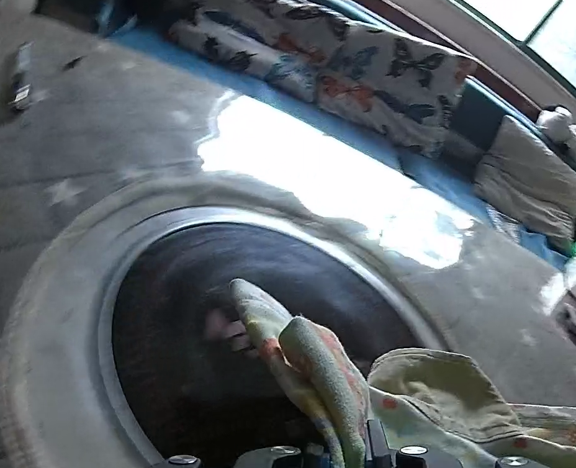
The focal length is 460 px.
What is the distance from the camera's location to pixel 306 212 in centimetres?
40.1

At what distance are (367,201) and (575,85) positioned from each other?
2972 millimetres

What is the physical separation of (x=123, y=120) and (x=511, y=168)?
1964 millimetres

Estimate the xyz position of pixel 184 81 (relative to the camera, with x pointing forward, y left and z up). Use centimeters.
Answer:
(49.7, 12.0, 17.5)

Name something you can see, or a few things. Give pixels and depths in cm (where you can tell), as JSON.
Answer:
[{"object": "small pale green garment", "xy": [444, 410]}, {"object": "dark round inset hotplate", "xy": [196, 317], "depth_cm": 26.0}]

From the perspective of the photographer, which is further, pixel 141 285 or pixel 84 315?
pixel 141 285

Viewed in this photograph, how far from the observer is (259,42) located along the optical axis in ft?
5.419

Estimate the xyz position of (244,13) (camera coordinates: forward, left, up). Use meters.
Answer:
(1.664, 0.191, 0.870)

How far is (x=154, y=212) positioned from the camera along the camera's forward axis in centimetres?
31.1

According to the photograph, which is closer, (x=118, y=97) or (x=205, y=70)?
(x=118, y=97)

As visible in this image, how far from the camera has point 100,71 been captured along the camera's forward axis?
43.3 centimetres

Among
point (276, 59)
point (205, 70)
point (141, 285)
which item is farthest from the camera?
point (276, 59)

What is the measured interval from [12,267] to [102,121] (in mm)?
182

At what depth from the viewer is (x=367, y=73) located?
1.781 metres

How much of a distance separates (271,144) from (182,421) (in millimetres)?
324

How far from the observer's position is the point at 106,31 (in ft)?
4.096

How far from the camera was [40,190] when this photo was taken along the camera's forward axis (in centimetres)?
27.4

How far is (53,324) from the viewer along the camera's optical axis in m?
0.210
